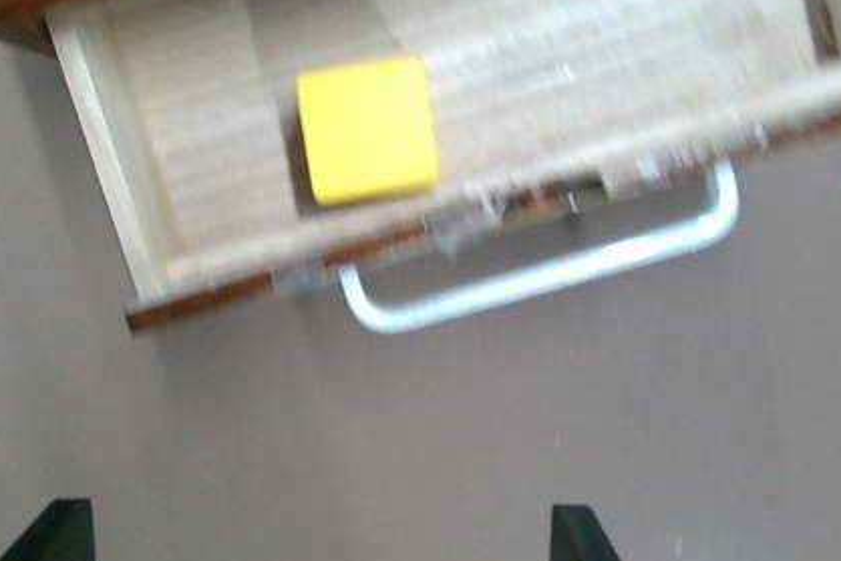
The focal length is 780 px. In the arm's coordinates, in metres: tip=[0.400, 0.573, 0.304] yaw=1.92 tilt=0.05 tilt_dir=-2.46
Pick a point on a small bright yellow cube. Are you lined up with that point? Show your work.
Small bright yellow cube: at (365, 111)
Where the gripper would land: (367, 304)
Gap right in the picture ≈ 0.005 m
Gap up in the picture ≈ 0.099 m
Picture right, in the arm's axes = (cos(yaw), sin(yaw)) = (cos(1.92), sin(1.92)) = (-0.342, 0.940)
Picture up, in the arm's axes = (-sin(yaw), cos(yaw)) = (-0.940, -0.342)
Move = gap right · picture right + gap up · picture up = 0.005 · (-0.342, 0.940) + 0.099 · (-0.940, -0.342) = (-0.095, -0.029) m
Target = tip + move = (0.400, 0.573) + (-0.095, -0.029) = (0.305, 0.544) m
Distance to move = √((-0.095)² + (-0.029)²) = 0.099 m
Lined up (within 0.02 m)? 0.099 ≥ 0.02, so no
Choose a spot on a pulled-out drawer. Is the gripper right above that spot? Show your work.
Pulled-out drawer: at (628, 17)
Where the gripper would land: (367, 304)
Gap right in the picture ≈ 0.119 m
Gap up in the picture ≈ 0.143 m
Picture right, in the arm's axes = (cos(yaw), sin(yaw)) = (cos(1.92), sin(1.92)) = (-0.342, 0.940)
Picture up, in the arm's axes = (-sin(yaw), cos(yaw)) = (-0.940, -0.342)
Move = gap right · picture right + gap up · picture up = 0.119 · (-0.342, 0.940) + 0.143 · (-0.940, -0.342) = (-0.175, 0.063) m
Target = tip + move = (0.400, 0.573) + (-0.175, 0.063) = (0.225, 0.636) m
Distance to move = √((-0.175)² + 0.063²) = 0.186 m
Lined up (within 0.02 m)? 0.186 ≥ 0.02, so no
